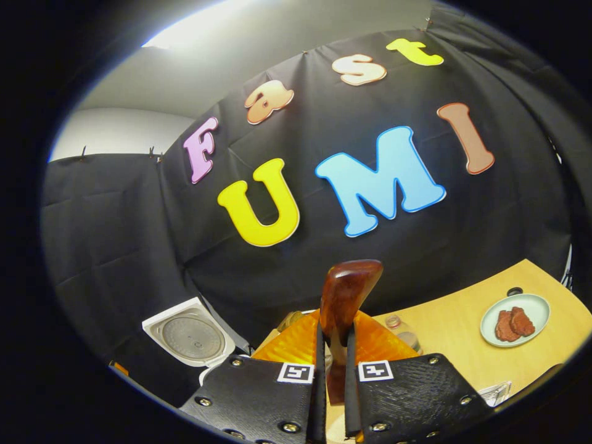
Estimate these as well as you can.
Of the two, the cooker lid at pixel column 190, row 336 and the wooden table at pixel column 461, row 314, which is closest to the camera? The wooden table is closest.
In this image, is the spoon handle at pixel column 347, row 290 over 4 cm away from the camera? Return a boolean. True
